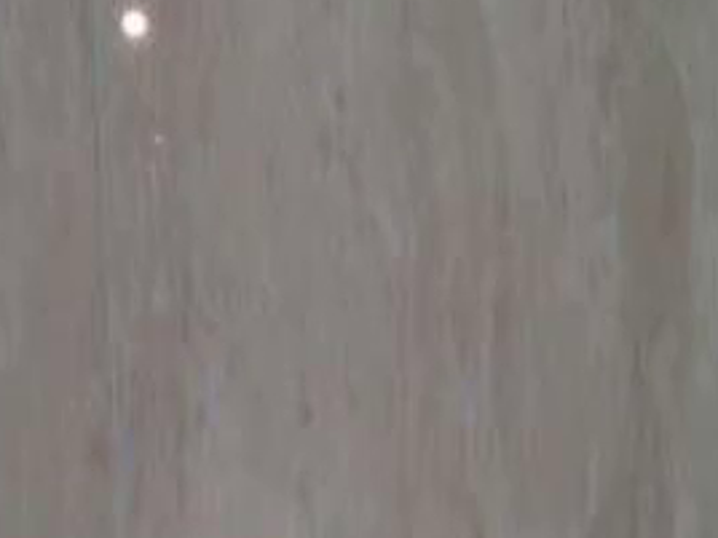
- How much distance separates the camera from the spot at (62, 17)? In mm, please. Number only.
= 248
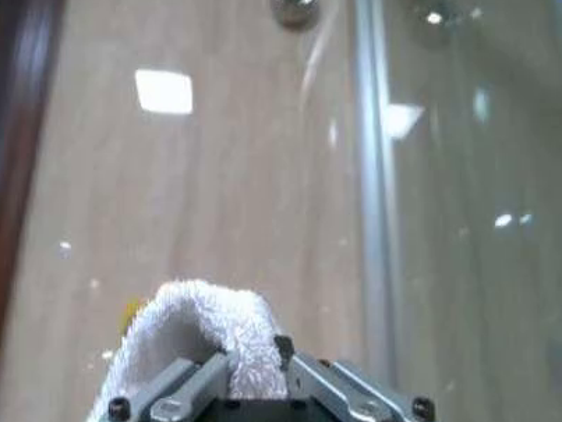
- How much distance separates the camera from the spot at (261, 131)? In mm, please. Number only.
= 699
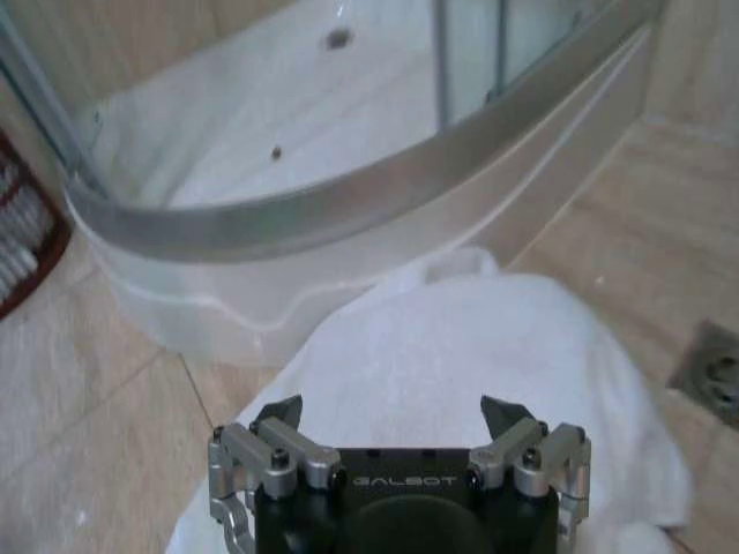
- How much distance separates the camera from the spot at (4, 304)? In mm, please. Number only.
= 699
